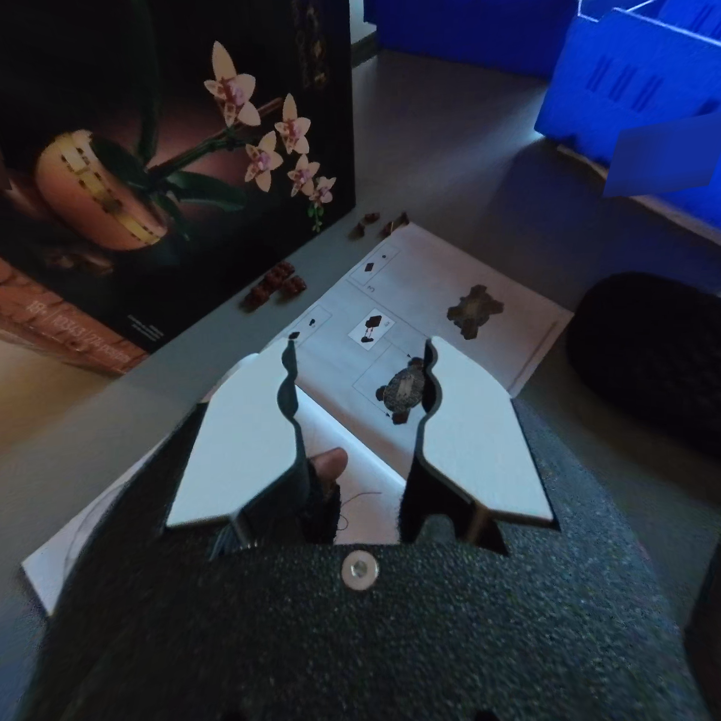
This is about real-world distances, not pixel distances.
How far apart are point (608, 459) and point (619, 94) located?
1.060 ft

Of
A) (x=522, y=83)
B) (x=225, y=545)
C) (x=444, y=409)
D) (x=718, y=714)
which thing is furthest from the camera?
(x=522, y=83)

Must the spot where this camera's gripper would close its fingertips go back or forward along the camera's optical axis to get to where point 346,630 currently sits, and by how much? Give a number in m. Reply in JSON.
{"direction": "back", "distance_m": 0.101}

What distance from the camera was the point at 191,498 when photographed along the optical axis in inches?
2.56

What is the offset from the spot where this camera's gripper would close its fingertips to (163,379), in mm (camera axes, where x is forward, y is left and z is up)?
(94, 156, -23)

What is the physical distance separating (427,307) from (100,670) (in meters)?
0.255

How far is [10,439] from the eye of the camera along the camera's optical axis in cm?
22.0

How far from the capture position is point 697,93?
239 millimetres

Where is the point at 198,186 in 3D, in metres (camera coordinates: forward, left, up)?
(0.187, 0.100, 0.108)

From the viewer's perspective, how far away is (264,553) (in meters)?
0.052

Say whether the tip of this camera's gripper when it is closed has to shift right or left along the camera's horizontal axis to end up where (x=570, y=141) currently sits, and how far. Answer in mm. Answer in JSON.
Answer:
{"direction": "right", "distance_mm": 227}

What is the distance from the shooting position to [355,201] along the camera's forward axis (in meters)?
0.317

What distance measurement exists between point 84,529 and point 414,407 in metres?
0.233

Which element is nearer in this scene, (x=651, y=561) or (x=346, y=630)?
(x=346, y=630)

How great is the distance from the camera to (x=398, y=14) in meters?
0.404

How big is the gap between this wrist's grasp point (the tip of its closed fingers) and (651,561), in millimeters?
223

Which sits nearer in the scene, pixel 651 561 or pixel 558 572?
pixel 558 572

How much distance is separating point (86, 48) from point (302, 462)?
186mm

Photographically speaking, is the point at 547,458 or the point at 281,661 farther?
the point at 547,458

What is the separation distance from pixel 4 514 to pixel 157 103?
0.270 metres

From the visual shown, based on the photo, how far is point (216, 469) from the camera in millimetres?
71

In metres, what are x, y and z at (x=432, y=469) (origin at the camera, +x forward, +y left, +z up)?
(0.070, -0.017, -0.025)

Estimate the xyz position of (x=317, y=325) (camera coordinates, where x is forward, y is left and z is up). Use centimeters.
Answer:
(25.6, 3.6, 3.0)

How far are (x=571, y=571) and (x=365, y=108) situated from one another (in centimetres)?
49.1

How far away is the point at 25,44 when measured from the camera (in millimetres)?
112

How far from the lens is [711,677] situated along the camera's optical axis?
0.162 metres

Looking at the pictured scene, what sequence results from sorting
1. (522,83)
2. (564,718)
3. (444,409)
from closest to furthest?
1. (564,718)
2. (444,409)
3. (522,83)
